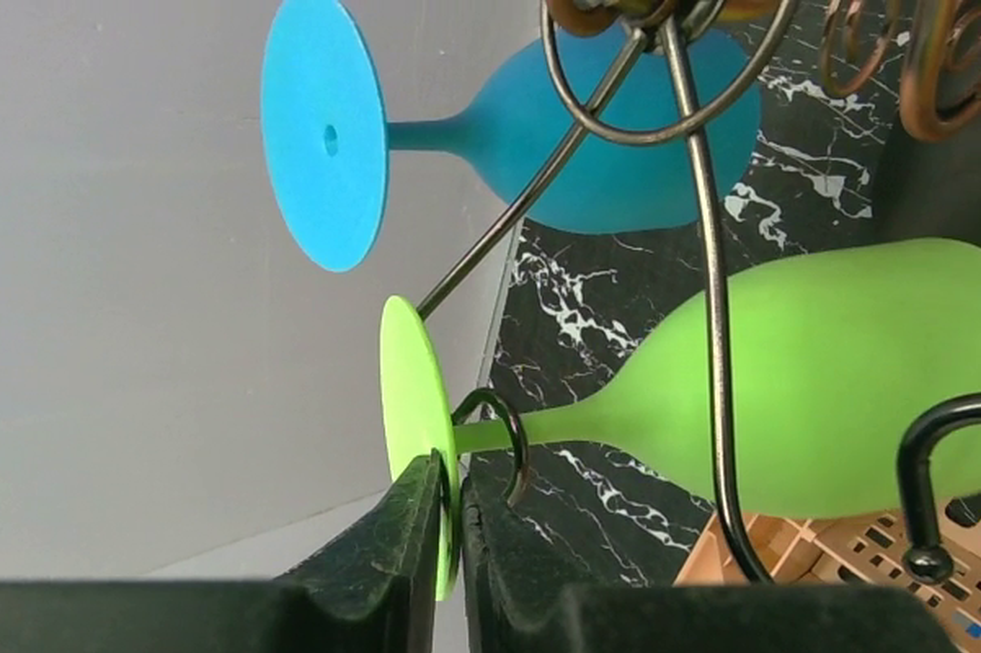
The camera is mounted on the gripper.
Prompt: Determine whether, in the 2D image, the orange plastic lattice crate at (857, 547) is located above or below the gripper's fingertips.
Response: The orange plastic lattice crate at (857, 547) appears below the gripper's fingertips in the 2D image.

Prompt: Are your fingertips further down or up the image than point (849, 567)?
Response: In the image, the fingertips appear further up.

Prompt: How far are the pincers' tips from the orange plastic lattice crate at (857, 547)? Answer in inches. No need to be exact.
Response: It measures 12in.

